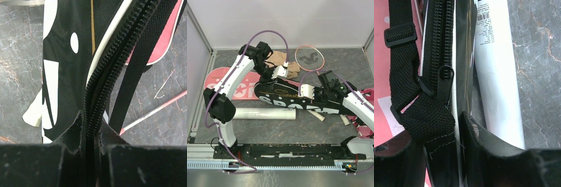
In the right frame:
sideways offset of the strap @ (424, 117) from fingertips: Left: 1.1 centimeters
